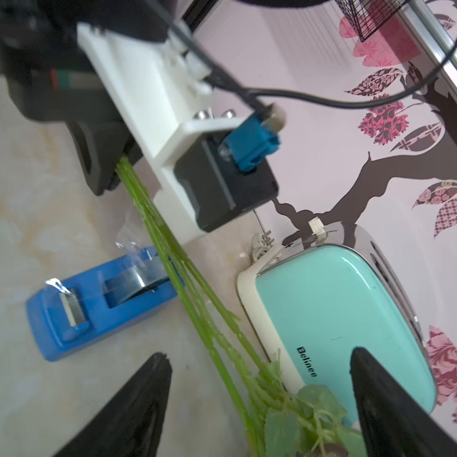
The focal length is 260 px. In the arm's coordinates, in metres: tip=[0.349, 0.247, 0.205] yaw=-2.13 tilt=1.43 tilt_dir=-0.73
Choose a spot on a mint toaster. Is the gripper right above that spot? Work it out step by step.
Mint toaster: pixel (321, 294)
Going straight down, the gripper lands at: (41, 446)
Offset right in the picture: about 0.192 m
Offset up in the picture: about 0.161 m
Picture right, in the arm's axes = (cos(yaw), sin(yaw)) = (cos(-2.13), sin(-2.13)) = (-0.531, -0.848)
Picture up, in the arm's axes = (-sin(yaw), cos(yaw)) = (0.848, -0.531)
Move = offset right * picture right + offset up * picture up = 0.192 * (-0.531, -0.848) + 0.161 * (0.848, -0.531) = (0.035, -0.248) m
New position = tip + move = (0.349, 0.247) + (0.035, -0.248) = (0.384, -0.001) m
Length of the move = sqrt(0.035^2 + (-0.248)^2) = 0.250 m
Lined up (within 0.02 m)? 0.250 >= 0.02, so no
